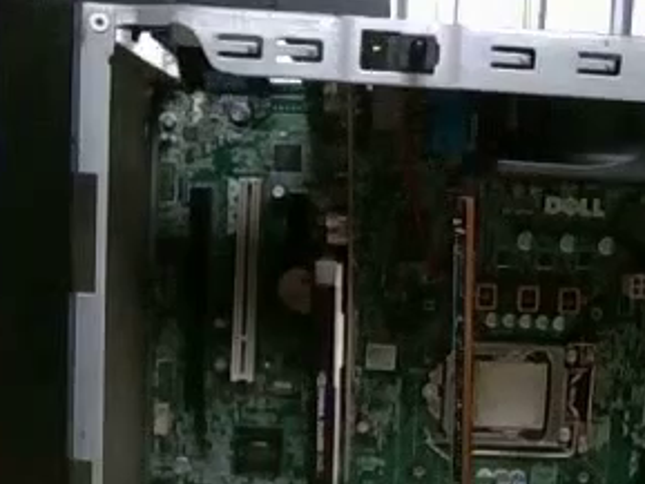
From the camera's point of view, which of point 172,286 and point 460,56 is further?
point 172,286

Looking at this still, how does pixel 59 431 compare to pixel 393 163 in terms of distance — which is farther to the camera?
pixel 393 163

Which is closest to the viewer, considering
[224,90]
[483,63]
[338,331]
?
[483,63]

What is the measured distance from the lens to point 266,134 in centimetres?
38.4

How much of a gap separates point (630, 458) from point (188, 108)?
0.250 meters

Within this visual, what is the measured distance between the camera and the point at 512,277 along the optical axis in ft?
1.257

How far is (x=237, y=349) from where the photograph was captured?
0.373 meters

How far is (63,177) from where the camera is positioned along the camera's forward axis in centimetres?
23.1

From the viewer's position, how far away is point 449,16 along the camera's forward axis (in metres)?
0.390

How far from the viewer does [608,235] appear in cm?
38.1

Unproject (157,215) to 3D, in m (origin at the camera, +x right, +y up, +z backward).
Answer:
(-0.070, 0.011, -0.387)

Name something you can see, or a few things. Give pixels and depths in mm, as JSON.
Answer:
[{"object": "processor", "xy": [523, 395], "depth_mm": 381}]

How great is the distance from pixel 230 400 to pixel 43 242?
17.5 cm

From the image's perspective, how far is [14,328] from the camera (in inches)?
9.18

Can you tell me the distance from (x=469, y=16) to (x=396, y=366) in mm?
157

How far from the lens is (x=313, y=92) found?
1.257 ft

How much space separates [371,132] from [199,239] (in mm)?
87

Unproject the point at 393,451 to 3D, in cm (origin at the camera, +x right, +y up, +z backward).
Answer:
(3.2, -9.4, -38.9)
